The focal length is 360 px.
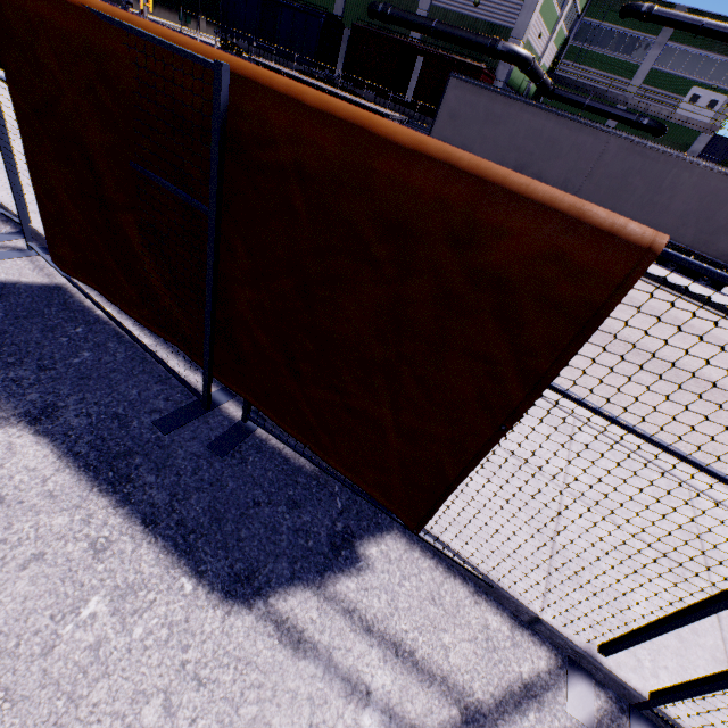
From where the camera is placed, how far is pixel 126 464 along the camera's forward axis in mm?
2447

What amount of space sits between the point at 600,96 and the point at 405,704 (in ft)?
168

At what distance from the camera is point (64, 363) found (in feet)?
9.57

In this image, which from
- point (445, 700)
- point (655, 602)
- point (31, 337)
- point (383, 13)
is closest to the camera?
point (445, 700)

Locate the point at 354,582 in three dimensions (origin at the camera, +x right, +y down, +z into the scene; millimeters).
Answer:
(-61, 1384, 2301)

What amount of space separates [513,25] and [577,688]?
122 feet

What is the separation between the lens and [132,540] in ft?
6.96

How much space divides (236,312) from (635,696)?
11.2 ft

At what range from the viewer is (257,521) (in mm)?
2414

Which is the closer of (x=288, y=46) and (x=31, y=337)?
(x=31, y=337)

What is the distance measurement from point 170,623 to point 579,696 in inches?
94.5

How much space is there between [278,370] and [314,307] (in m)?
0.59

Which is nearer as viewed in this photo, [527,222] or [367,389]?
[527,222]

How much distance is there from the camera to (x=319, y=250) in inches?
72.9

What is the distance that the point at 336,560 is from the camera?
2.37m

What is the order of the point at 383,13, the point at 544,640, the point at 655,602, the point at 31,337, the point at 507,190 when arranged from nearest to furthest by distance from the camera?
1. the point at 507,190
2. the point at 544,640
3. the point at 655,602
4. the point at 31,337
5. the point at 383,13

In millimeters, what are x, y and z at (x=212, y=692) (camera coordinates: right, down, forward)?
(-727, 1572, 1743)

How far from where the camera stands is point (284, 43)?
100 ft

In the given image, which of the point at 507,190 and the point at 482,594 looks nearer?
the point at 507,190

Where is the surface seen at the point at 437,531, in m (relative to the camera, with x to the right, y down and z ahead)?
(0.52, 1.19, 2.58)

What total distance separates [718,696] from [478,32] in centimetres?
3786

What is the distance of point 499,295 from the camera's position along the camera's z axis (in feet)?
4.96

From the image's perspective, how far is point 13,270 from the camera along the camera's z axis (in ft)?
11.7
